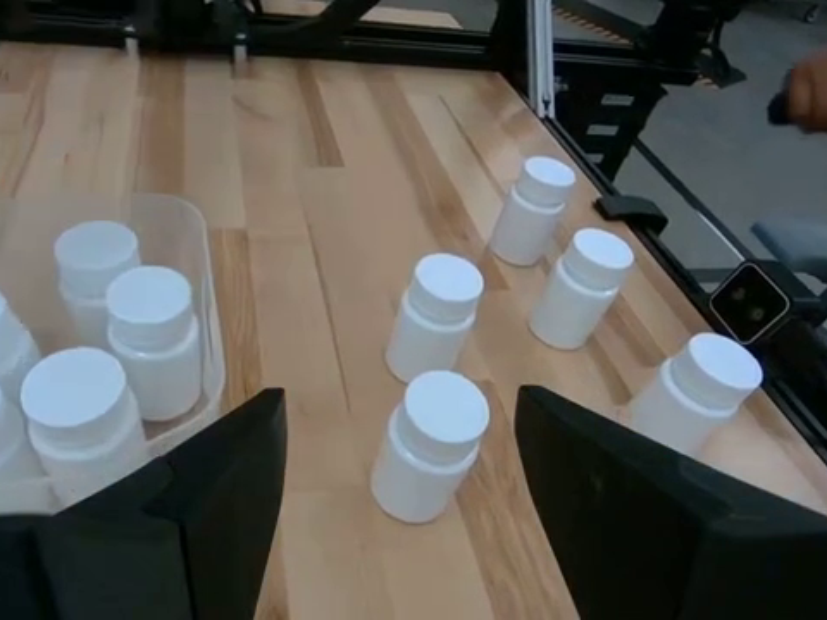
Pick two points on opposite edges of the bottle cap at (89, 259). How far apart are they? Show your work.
Real size ≈ 3.5 cm
Endpoints: (58, 266), (138, 250)
Size in pixels = √((138 - 58)² + (266 - 250)²) = 82 px
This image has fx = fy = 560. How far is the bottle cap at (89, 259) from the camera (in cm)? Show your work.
Depth = focal length × real size / size in pixels = 560 × 3.5 / 82 = 23.9 cm
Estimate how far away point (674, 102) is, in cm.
298.5
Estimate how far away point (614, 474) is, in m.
0.072
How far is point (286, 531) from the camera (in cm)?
25.1
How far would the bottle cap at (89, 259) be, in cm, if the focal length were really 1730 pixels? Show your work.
Depth = focal length × real size / size in pixels = 1730 × 3.5 / 82 = 73.8 cm
